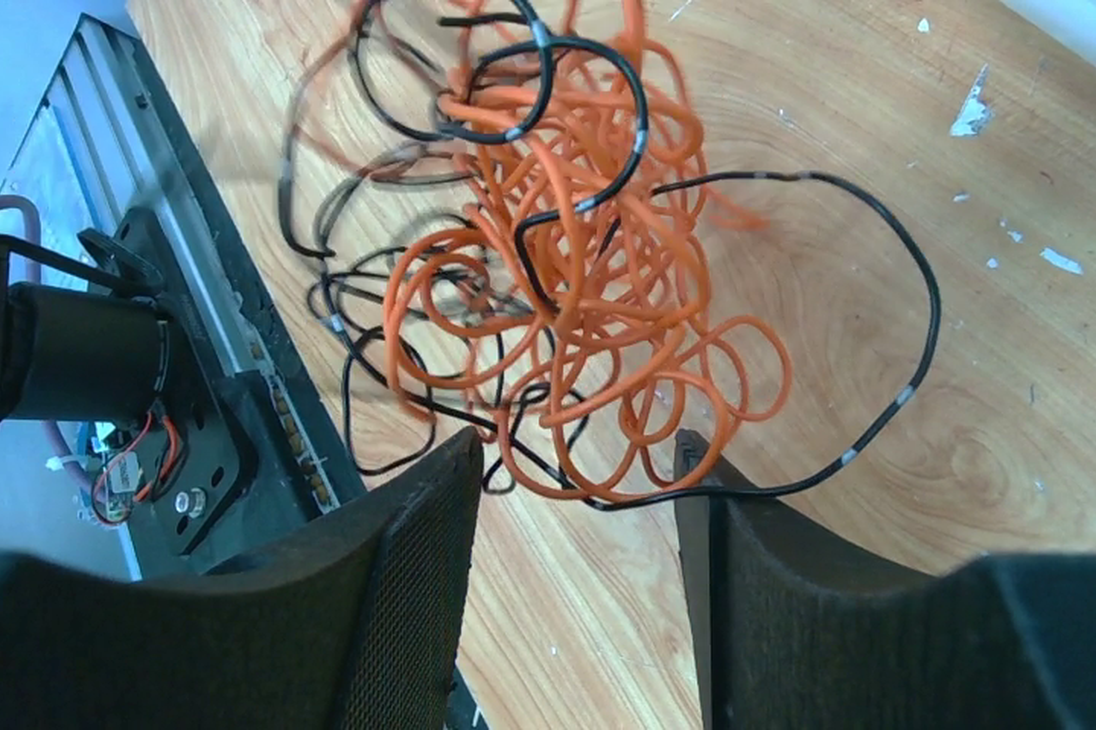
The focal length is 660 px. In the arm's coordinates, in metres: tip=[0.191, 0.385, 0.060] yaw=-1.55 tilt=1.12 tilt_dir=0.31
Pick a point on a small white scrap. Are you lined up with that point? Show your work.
Small white scrap: pixel (1057, 259)
Going straight down, the gripper lands at: (672, 453)
Offset right in the picture ≈ 0.098 m
Offset up in the picture ≈ 0.042 m
Picture right, in the arm's axes = (cos(yaw), sin(yaw)) = (cos(-1.55), sin(-1.55)) = (0.021, -1.000)
Picture up, in the arm's axes = (-sin(yaw), cos(yaw)) = (1.000, 0.021)
Move = offset right · picture right + offset up · picture up = 0.098 · (0.021, -1.000) + 0.042 · (1.000, 0.021) = (0.044, -0.097) m
Target = tip + move = (0.191, 0.385) + (0.044, -0.097) = (0.235, 0.288) m
Length of the move = √(0.044² + (-0.097)²) = 0.107 m
Lined up (within 0.02 m)? 0.107 ≥ 0.02, so no
